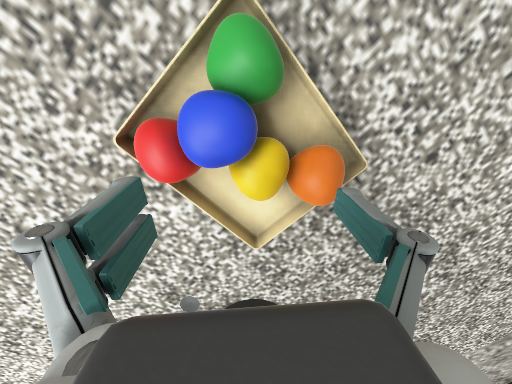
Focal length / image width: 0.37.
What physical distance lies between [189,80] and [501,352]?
4.008 ft

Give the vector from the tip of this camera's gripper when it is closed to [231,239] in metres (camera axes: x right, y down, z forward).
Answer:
(-0.038, 0.080, 0.240)

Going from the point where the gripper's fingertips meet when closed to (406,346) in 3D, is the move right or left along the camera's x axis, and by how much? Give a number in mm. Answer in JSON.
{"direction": "right", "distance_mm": 21}

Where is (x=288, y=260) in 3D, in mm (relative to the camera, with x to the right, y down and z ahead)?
(66, 138, 409)

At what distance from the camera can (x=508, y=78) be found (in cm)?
27.6

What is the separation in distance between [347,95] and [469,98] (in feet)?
0.585

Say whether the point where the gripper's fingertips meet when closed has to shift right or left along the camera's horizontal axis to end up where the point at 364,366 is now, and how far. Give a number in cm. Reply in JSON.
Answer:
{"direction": "right", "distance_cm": 1.6}

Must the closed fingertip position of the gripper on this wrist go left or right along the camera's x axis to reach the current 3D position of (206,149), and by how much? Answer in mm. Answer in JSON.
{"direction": "left", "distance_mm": 39}

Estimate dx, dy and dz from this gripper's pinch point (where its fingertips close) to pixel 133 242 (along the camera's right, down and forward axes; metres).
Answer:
(-0.059, 0.019, -0.023)

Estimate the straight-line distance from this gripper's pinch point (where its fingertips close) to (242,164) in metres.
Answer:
0.107

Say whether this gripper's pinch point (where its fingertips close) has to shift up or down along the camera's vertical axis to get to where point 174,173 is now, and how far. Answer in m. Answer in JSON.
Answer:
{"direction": "up", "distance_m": 0.028}

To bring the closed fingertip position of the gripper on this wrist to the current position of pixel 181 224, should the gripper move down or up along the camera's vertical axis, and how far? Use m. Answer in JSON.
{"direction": "down", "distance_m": 0.048}

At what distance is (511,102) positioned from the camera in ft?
0.957

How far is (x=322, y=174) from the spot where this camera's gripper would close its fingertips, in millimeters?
141

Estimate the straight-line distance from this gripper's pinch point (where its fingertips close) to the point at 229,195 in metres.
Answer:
0.197

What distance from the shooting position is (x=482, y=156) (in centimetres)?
32.9

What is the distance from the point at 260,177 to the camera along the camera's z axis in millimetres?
229

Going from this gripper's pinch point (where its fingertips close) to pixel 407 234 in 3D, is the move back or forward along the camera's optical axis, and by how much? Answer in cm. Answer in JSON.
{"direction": "back", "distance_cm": 4.5}

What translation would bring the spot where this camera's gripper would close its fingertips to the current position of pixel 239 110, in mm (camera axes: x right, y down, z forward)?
(-8, -83, 55)

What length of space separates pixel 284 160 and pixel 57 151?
1.016 feet
